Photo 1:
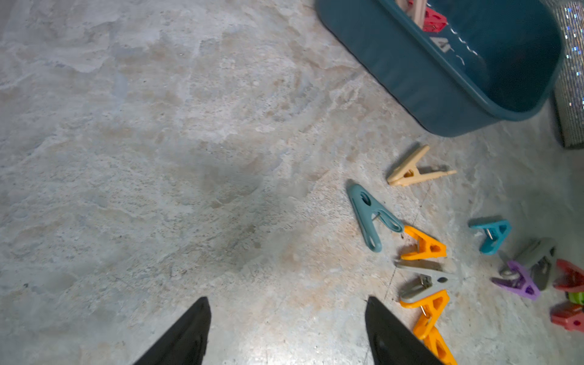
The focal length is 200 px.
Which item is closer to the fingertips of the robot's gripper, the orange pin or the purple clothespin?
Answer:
The orange pin
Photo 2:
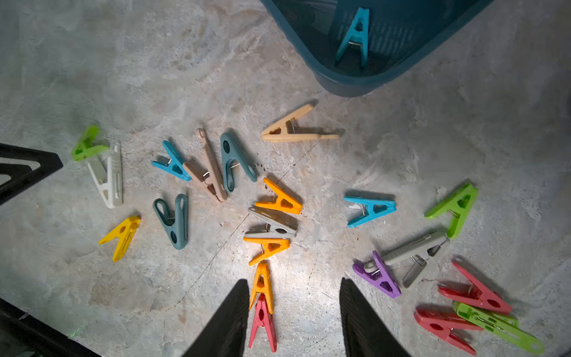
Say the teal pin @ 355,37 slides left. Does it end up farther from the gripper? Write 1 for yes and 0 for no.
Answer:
0
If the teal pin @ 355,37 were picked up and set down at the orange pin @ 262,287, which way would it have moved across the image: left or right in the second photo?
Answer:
Left
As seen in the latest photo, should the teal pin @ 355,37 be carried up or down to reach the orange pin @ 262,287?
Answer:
Down
